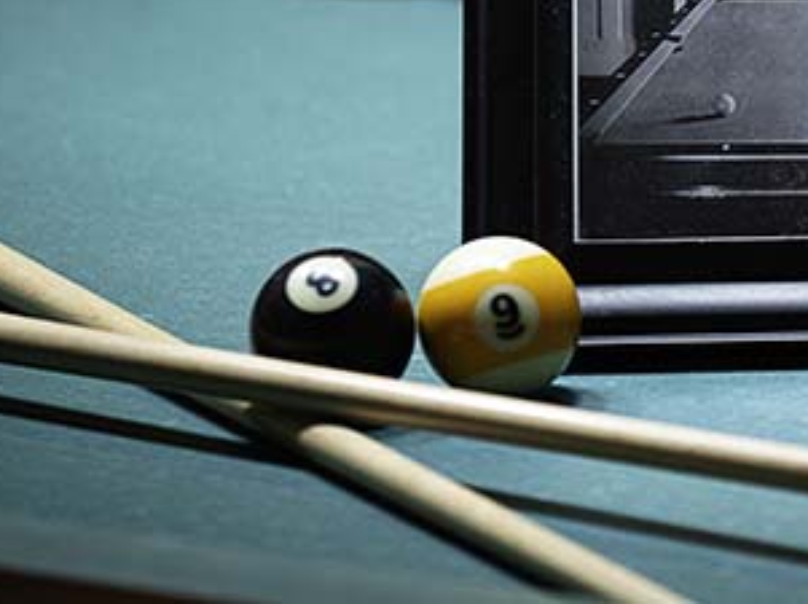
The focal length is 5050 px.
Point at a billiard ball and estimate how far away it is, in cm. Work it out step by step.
Location: (334, 312)
Opposite edges: (256, 302), (412, 326)
Span in pixels = √((412 − 256)² + (326 − 302)²) = 158 px
True span ≈ 5.5 cm
Distance = focal length × true span / span in pixels = 5050 × 5.5 / 158 = 175.8 cm
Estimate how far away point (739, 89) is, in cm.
186.4
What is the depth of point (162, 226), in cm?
204.3
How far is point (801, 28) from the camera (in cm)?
187.4
